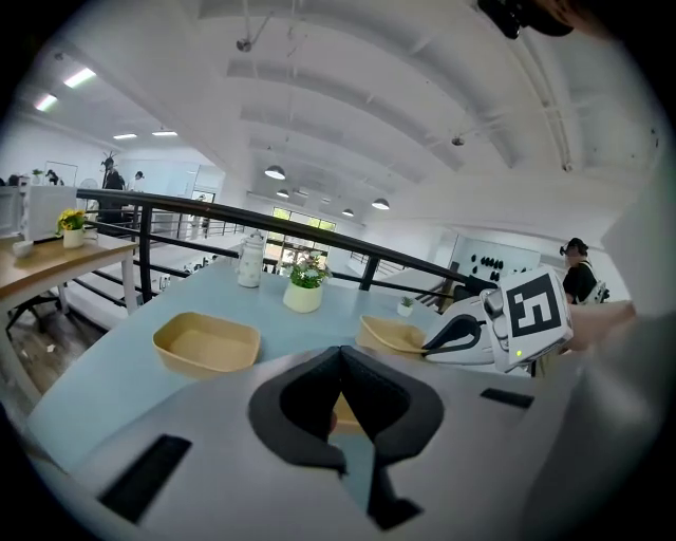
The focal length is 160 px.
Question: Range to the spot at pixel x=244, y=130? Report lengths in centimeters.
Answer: Approximately 315.6 centimeters.

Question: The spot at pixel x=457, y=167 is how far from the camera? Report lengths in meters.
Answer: Roughly 3.145 meters from the viewpoint.

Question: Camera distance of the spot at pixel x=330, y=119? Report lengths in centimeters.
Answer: The depth is 287.8 centimeters.

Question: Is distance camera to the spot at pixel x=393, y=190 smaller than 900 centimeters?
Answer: Yep

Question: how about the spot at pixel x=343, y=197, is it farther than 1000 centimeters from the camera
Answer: Nope

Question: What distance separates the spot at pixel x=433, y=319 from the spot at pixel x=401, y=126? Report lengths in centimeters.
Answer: About 392.1 centimeters, straight-line.

